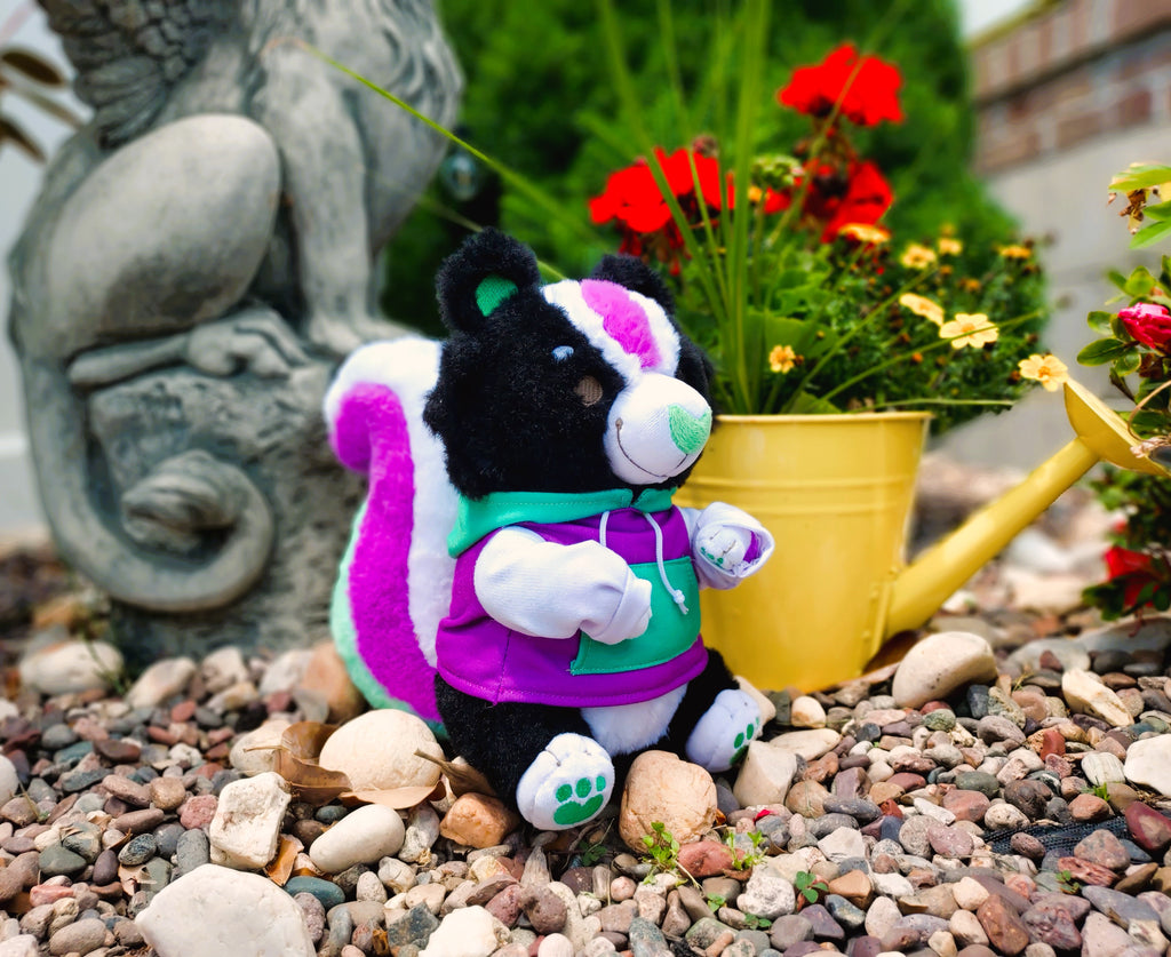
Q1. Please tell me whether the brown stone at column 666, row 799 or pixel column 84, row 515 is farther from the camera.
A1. Pixel column 84, row 515

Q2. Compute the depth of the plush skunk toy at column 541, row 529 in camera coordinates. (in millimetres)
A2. 648 mm

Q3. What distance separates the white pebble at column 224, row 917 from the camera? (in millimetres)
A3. 583 mm

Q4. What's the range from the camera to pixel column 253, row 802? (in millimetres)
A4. 652 mm

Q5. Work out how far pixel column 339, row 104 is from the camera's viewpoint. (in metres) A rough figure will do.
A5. 0.90 m

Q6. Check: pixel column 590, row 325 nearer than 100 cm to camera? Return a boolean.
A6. True

